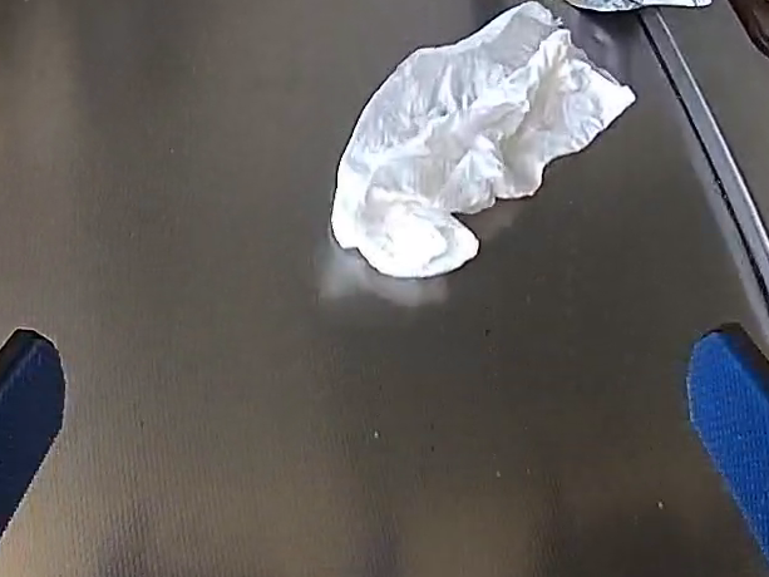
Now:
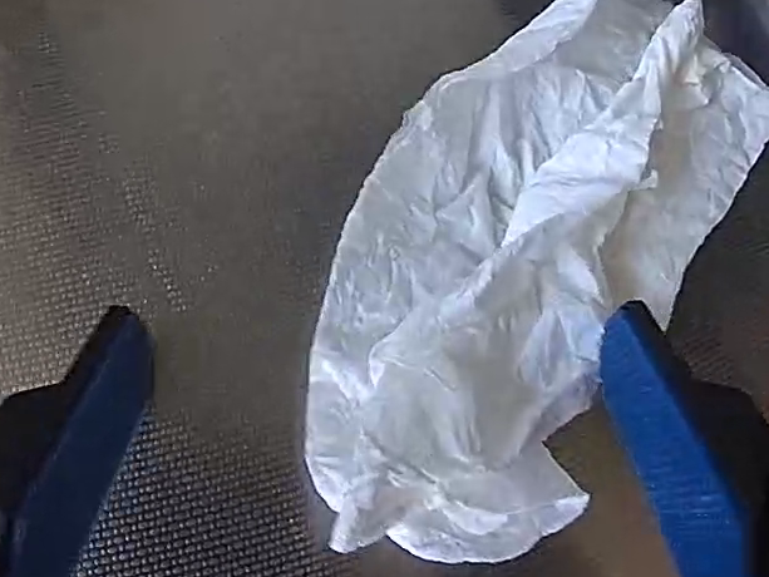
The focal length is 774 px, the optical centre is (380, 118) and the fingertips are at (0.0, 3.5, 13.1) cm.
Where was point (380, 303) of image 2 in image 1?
[376, 150]
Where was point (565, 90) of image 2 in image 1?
[489, 71]
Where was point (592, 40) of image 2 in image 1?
[506, 47]
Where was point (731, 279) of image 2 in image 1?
[585, 183]
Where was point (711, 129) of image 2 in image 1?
[578, 104]
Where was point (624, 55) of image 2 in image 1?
[524, 57]
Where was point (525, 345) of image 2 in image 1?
[454, 169]
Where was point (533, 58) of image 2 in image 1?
[469, 49]
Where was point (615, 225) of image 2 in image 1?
[510, 134]
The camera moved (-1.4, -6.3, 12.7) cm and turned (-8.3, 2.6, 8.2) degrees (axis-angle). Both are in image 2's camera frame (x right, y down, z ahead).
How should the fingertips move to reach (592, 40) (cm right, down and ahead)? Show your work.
In image 1: (506, 47)
Lens distortion: small
With the camera's turn undone = (506, 47) rotated by (8.3, -2.6, -8.2) degrees = (453, -83)
Shift in x = 453 − 592 = -139 px
Pixels from centre = 453 − 380 = 73 px
Depth = (focal length × move right − pixels from centre × move ahead) / shift = (774 × (-1.4) − 73 × 12.7) / (-139) = (-1083.6 − 927.1) / (-139) = -2010.7 / (-139) = 14.5 cm
Right of the camera = (x − centre x) × depth / focal length = (592 − 380) × 14.5 / 774 = 4.0 cm
Down from the camera = (y − centre y) × depth / focal length = (40 − 118) × 14.5 / 774 = -1.5 cm
Offset = (right, down, depth) − fingertips = (4.0, -1.5, 14.5) − (0.0, 3.5, 13.1) = (4.0, -5.0, 1.4) cm
Would closing now pinch that exact spot? no
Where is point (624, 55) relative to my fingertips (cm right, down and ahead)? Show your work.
In image 1: (524, 57)
Lens distortion: small
With the camera's turn undone = (524, 57) rotated by (8.3, -2.6, -8.2) degrees = (473, -75)
Shift in x = 473 − 624 = -151 px
Pixels from centre = 473 − 380 = 93 px
Depth = (focal length × move right − pixels from centre × move ahead) / shift = (774 × (-1.4) − 93 × 12.7) / (-151) = (-1083.6 − 1181.1) / (-151) = -2264.7 / (-151) = 15.0 cm
Right of the camera ≈ 4.9 cm
Down from the camera ≈ -1.3 cm
Offset = (right, down, depth) − fingertips = (4.9, -1.3, 15.0) − (0.0, 3.5, 13.1) = (4.9, -4.8, 1.9) cm
Would closing now pinch that exact spot? no
